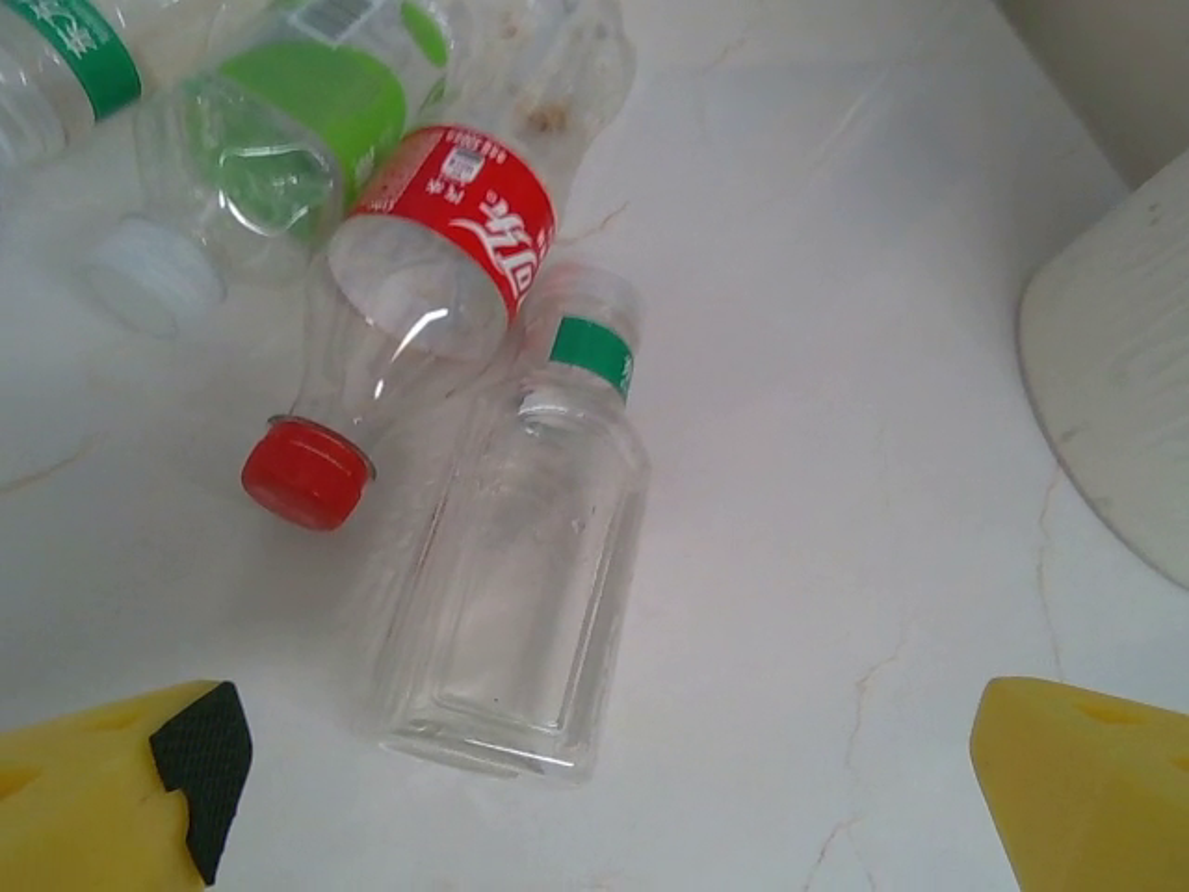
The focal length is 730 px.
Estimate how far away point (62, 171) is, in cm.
24.1
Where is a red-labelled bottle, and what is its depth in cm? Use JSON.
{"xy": [437, 233], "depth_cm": 21.0}
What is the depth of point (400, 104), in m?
0.243
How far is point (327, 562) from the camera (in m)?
0.221
